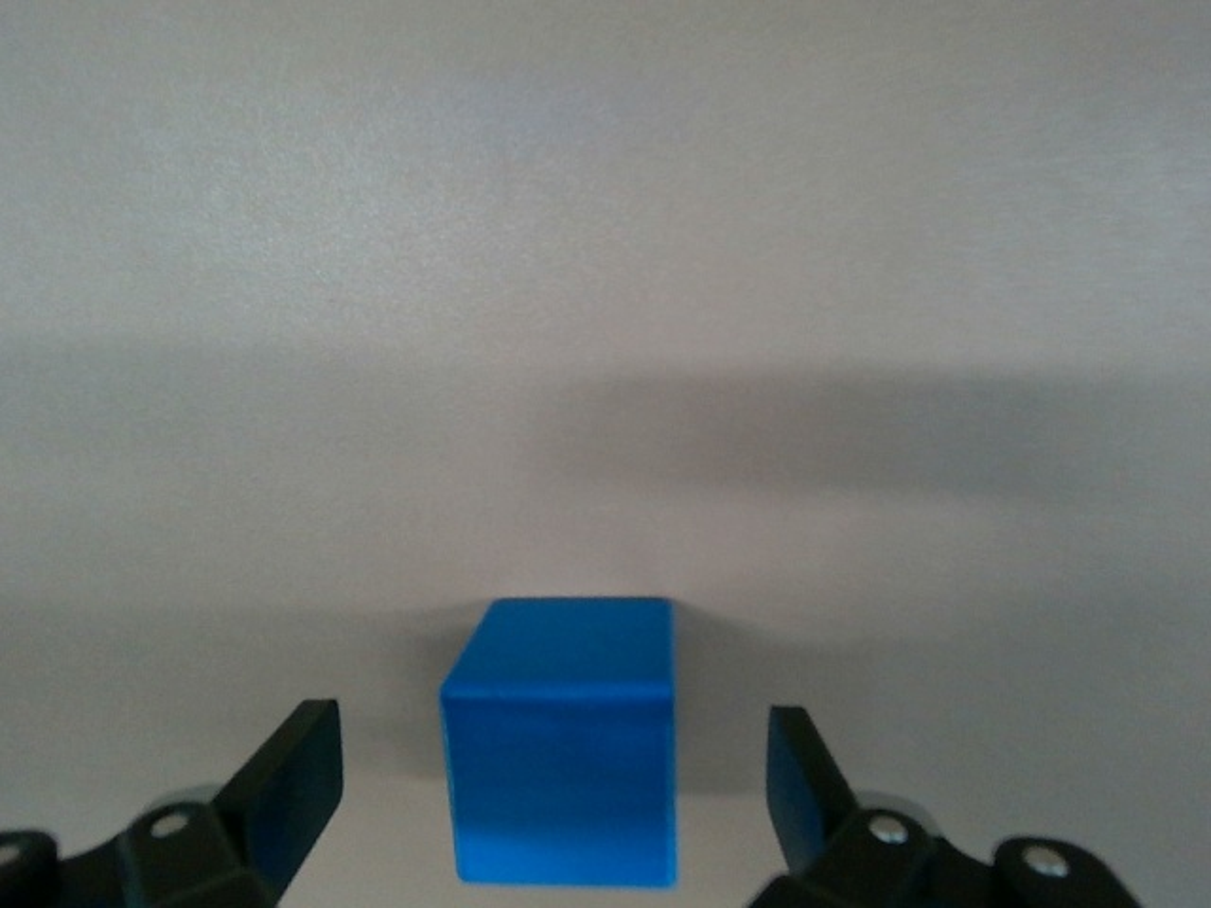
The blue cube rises 0.047 meters from the table.
